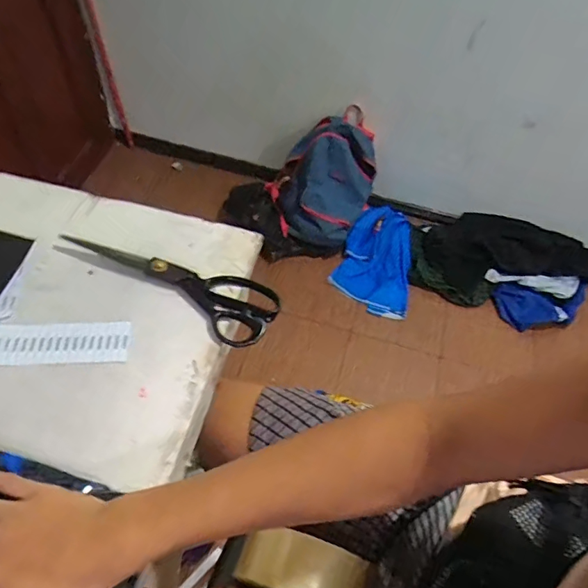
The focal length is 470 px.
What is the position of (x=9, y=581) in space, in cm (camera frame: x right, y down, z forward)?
(-18.9, 19.1, 30.5)

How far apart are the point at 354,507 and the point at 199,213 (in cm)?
151.1

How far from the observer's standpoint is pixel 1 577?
12.12 inches

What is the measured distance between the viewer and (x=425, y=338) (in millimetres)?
1581

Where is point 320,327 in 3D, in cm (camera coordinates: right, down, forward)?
(8.8, 11.2, 155.8)

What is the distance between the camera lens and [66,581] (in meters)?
0.299

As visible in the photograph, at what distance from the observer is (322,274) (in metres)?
1.693

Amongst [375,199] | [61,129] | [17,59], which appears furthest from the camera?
[375,199]

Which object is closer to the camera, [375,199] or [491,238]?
[491,238]

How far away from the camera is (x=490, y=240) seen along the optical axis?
1660 millimetres

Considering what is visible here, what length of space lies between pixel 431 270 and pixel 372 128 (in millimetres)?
531

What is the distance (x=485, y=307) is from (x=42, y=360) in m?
1.479

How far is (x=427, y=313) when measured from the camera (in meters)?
1.640

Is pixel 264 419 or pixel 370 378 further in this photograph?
pixel 370 378

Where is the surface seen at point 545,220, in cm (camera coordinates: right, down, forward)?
(89.0, -25.8, 168.6)

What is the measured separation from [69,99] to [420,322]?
141.4 centimetres

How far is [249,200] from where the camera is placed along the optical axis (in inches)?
68.45

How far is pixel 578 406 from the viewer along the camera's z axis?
0.260 meters

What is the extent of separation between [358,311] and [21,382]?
128.2cm

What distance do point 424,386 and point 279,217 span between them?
77.0 centimetres

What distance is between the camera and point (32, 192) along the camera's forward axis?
1.868 ft

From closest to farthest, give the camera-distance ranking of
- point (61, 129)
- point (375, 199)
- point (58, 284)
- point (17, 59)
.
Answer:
point (58, 284), point (17, 59), point (61, 129), point (375, 199)

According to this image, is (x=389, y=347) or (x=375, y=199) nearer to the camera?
(x=389, y=347)
